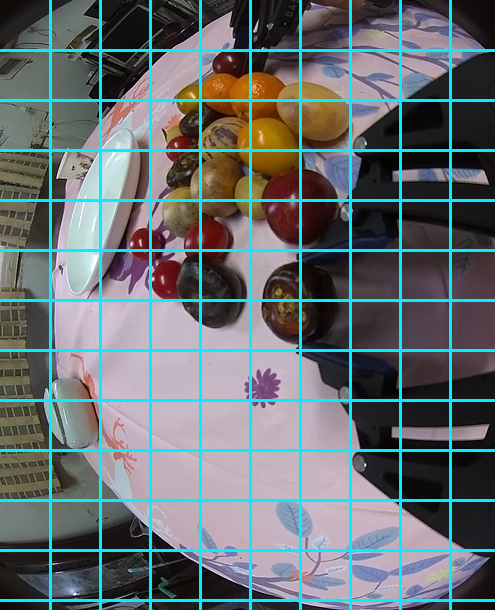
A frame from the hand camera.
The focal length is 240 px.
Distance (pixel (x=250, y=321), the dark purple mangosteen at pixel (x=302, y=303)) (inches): 2.0
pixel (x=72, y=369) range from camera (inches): 14.5
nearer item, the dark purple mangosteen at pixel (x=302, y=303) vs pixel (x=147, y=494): dark purple mangosteen at pixel (x=302, y=303)
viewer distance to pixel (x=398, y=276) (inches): 3.8
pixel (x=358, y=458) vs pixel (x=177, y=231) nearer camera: pixel (x=358, y=458)
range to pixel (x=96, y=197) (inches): 12.6
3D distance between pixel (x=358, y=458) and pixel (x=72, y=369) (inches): 19.7
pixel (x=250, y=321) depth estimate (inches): 5.9
